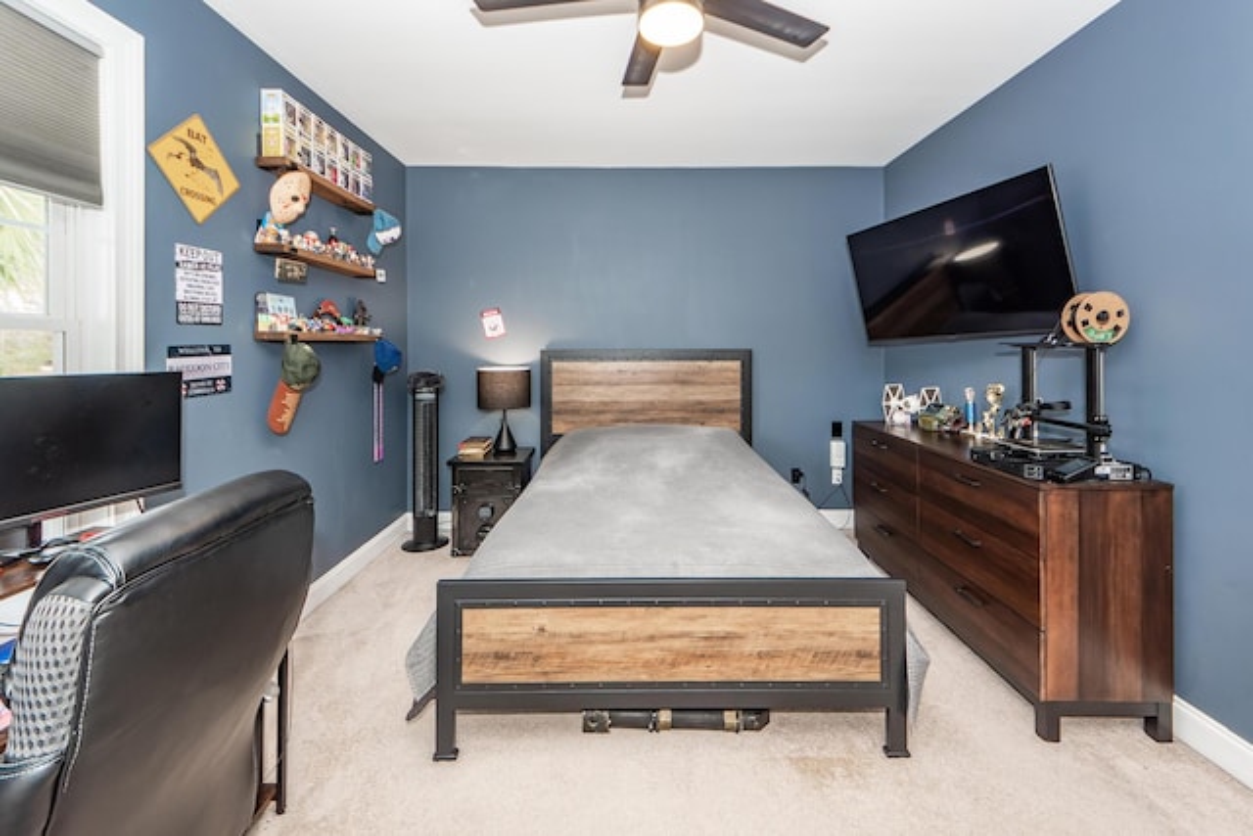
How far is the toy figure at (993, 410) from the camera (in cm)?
312.8
